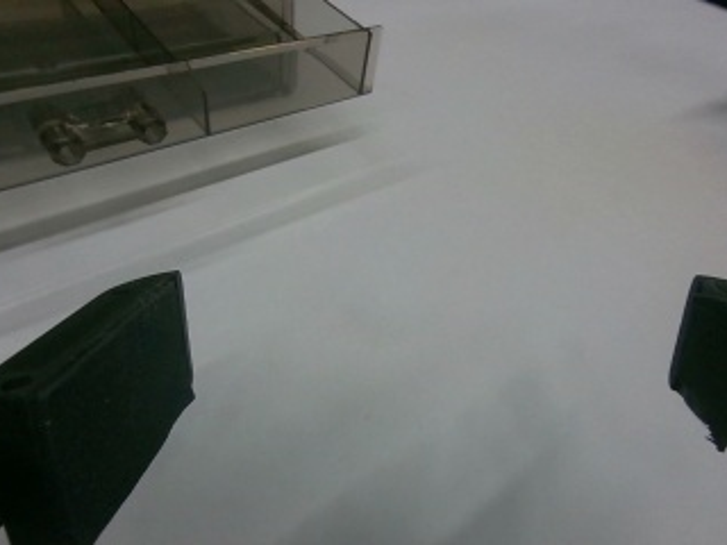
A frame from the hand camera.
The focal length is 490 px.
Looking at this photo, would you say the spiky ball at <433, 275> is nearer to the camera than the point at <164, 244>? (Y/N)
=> spiky ball not found
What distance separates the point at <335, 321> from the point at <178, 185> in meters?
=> around 0.099 m
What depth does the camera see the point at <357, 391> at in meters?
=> around 0.161 m
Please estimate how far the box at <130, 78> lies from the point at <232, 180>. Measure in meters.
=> around 0.073 m
